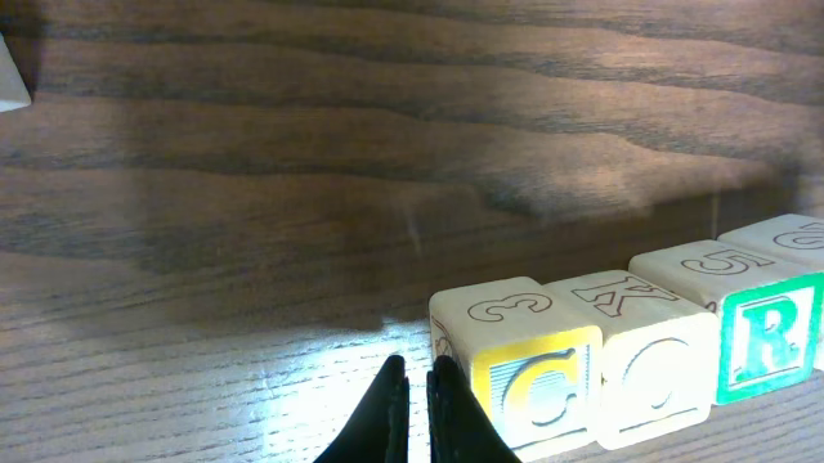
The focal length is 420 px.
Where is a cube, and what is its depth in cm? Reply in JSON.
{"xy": [659, 328], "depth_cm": 9.0}
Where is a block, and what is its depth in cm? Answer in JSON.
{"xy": [760, 290], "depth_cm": 9.5}
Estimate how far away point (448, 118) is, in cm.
9.9
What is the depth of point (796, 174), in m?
0.129
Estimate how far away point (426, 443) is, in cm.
11.9
